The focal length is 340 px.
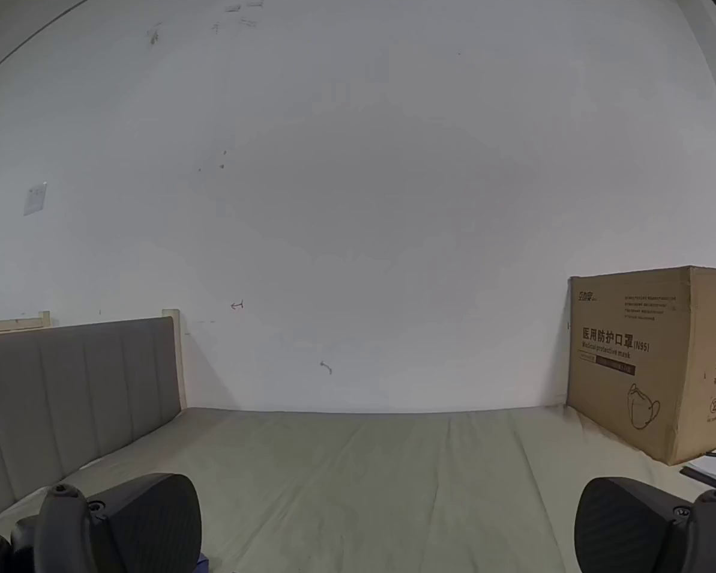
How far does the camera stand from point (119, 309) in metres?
1.25

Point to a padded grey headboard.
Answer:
(18, 400)

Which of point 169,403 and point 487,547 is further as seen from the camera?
point 169,403

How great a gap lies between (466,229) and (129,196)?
4.622ft

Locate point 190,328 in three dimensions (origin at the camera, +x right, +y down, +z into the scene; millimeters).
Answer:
(-653, 153, 1225)

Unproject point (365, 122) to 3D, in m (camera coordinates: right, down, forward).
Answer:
(0.018, -0.625, 1.214)

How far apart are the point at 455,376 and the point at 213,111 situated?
4.736 ft

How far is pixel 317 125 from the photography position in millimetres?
1226

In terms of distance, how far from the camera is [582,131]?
1145mm

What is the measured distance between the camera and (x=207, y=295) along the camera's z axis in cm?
122.6

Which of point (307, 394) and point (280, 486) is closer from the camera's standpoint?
point (280, 486)

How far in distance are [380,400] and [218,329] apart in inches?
25.91

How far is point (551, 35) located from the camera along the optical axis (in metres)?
1.16

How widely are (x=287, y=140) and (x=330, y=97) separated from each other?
24.3 cm

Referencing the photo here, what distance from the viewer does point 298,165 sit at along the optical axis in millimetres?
1224

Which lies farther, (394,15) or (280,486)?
(394,15)

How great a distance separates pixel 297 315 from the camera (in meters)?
1.20

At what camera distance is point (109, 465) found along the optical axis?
64.5 centimetres
